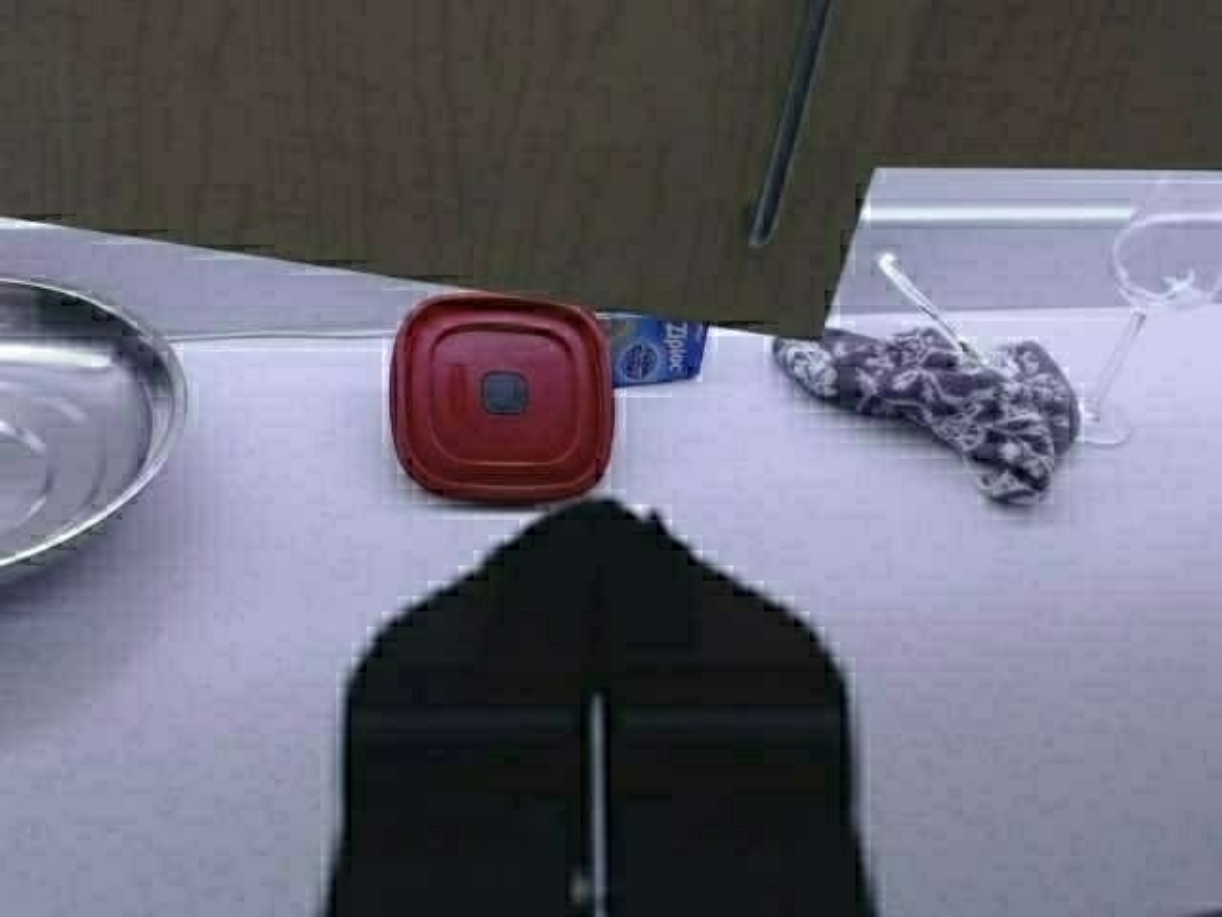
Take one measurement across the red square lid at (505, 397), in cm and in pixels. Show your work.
True size ≈ 13.8 cm
Edge pixels: (390, 397), (611, 397)
Apparent size = 611 − 390 = 221 px
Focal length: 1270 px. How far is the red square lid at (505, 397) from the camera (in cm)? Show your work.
Distance from the camera = focal length × true size / apparent size = 1270 × 13.8 / 221 = 79.3 cm
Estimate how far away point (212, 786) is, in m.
0.59
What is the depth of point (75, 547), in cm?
64.6
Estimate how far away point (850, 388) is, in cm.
88.5
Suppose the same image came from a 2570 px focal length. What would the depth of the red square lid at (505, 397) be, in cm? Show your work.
Distance from the camera = focal length × true size / apparent size = 2570 × 13.8 / 221 = 160.5 cm
